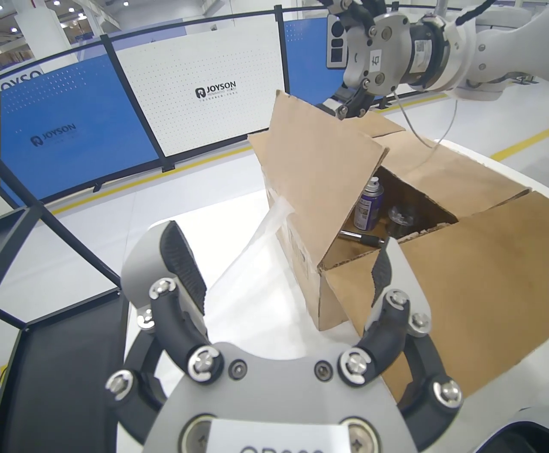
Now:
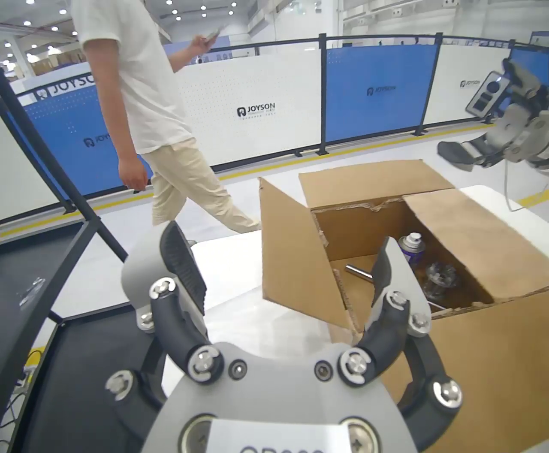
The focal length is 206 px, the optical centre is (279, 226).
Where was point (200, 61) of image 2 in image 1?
[152, 40]
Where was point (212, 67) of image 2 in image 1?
[165, 45]
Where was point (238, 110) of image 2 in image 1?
[197, 91]
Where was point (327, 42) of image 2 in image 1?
[284, 14]
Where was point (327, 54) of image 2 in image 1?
[284, 27]
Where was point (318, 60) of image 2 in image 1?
[276, 34]
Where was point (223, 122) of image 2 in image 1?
[182, 106]
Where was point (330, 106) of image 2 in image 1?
[294, 82]
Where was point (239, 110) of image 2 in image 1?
[198, 90]
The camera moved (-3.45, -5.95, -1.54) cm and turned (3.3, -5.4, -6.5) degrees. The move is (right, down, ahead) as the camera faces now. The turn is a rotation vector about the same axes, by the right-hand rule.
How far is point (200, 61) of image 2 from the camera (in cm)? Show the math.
Match in image 1: (152, 40)
Lens distortion: too large to triangulate
Depth ~ 171.6 cm
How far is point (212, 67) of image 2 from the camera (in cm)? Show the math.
Match in image 1: (165, 45)
Lens distortion: too large to triangulate
Depth ~ 174.7 cm
